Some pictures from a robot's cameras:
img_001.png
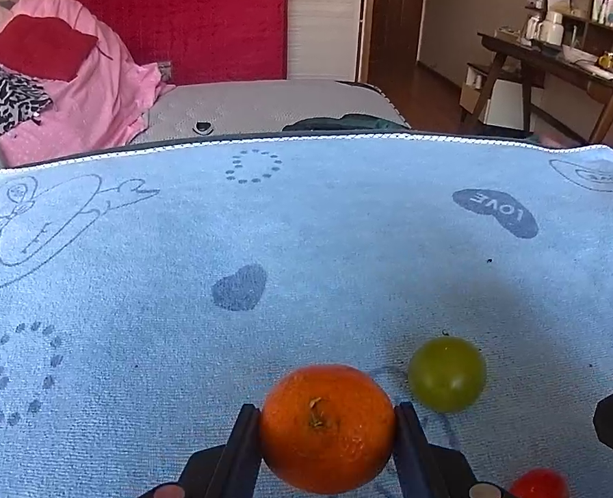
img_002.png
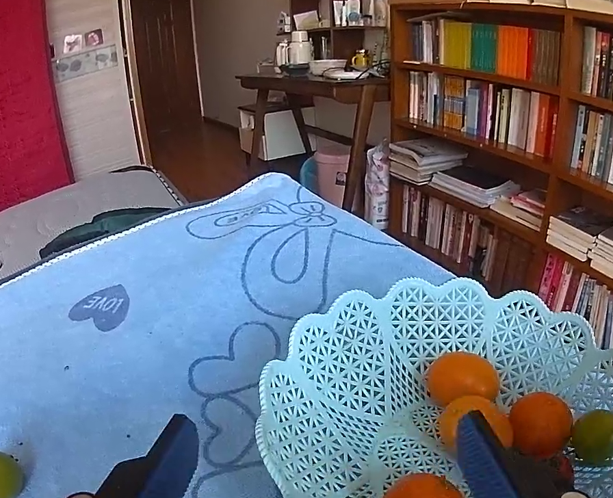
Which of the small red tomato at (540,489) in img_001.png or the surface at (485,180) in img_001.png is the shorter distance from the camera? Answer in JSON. {"answer": "small red tomato at (540,489) in img_001.png"}
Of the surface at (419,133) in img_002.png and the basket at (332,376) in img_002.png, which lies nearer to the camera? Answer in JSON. {"answer": "basket at (332,376) in img_002.png"}
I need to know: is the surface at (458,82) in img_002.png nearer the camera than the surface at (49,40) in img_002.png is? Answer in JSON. {"answer": true}
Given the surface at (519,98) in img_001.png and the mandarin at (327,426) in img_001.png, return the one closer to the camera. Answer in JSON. {"answer": "mandarin at (327,426) in img_001.png"}
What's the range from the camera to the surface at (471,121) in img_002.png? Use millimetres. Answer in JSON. {"answer_mm": 1498}
